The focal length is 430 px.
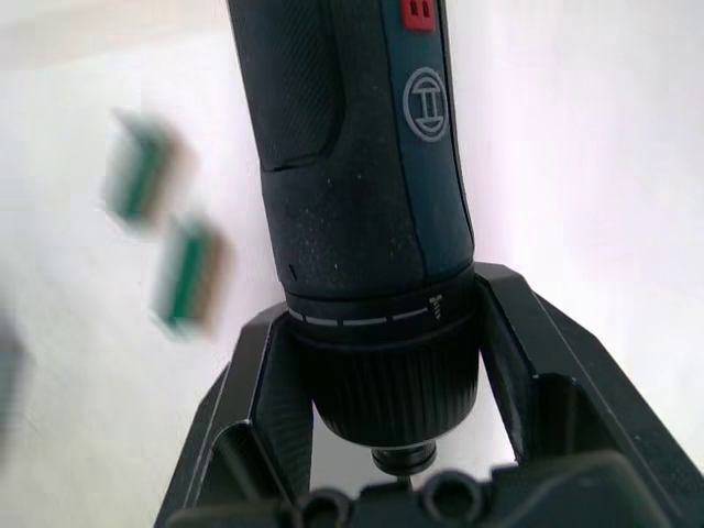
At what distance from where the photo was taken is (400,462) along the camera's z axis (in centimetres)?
8.7

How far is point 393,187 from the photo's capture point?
0.068m

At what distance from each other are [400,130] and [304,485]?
62mm

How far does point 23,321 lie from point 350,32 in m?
0.236

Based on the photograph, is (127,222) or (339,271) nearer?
(339,271)

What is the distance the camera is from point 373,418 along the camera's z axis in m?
0.079

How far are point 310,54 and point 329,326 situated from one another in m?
0.043

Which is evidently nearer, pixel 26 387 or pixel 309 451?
pixel 309 451

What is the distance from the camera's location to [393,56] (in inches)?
2.60

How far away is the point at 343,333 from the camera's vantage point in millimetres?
74

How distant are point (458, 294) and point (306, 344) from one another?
0.029m

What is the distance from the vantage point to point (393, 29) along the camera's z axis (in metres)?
0.065

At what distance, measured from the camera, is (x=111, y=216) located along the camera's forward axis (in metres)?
0.215

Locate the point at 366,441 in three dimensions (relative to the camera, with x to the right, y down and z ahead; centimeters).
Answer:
(0.3, 3.5, 8.2)

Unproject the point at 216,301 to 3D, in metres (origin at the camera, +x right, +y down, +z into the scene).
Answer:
(-0.061, 0.019, 0.193)

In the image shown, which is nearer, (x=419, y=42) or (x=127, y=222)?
(x=419, y=42)

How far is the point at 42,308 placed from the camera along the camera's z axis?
8.49 inches

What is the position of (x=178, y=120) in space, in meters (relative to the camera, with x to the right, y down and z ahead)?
(-0.087, -0.070, 0.215)

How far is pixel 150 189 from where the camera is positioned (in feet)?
0.694

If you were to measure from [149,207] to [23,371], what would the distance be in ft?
0.340

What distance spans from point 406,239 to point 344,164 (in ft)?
0.051
